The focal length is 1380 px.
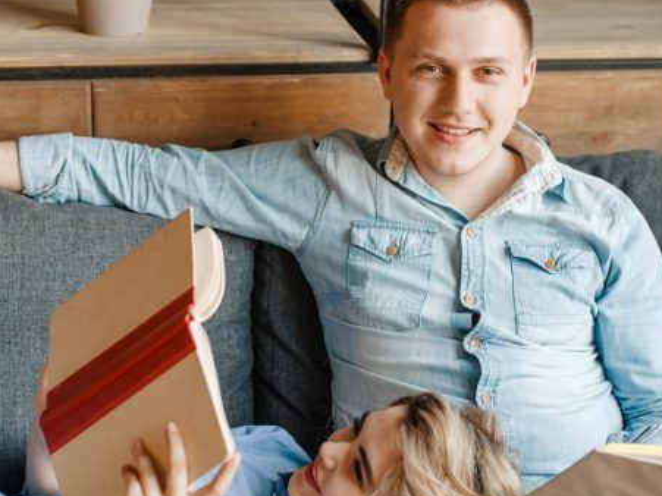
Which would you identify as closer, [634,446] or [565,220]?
[634,446]

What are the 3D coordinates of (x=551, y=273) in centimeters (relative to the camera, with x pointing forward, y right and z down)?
(191, 30, 4)

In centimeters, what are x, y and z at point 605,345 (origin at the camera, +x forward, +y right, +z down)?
(194, 38, 14)

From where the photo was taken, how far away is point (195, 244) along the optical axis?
150 centimetres

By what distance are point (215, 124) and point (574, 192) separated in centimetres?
59

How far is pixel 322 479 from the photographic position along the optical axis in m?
1.68

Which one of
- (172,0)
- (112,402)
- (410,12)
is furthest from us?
(172,0)

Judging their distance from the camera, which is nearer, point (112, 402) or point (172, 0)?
point (112, 402)

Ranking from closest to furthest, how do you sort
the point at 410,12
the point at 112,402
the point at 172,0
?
the point at 112,402, the point at 410,12, the point at 172,0

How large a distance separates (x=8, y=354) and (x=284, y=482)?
431mm

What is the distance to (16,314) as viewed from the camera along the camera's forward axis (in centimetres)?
191

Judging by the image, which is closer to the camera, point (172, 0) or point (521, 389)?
point (521, 389)

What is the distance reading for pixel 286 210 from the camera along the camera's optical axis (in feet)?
6.47

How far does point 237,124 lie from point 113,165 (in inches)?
11.7

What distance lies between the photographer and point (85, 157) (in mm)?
1972

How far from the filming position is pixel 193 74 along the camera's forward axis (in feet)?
7.15

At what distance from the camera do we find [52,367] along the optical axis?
151 cm

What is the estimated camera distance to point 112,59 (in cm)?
216

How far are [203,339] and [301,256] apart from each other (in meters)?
0.71

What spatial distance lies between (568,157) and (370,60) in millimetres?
352

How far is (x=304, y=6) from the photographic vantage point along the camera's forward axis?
2.50 meters

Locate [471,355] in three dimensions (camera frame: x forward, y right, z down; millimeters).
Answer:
(1885, 191, 147)

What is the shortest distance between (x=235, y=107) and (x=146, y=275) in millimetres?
820
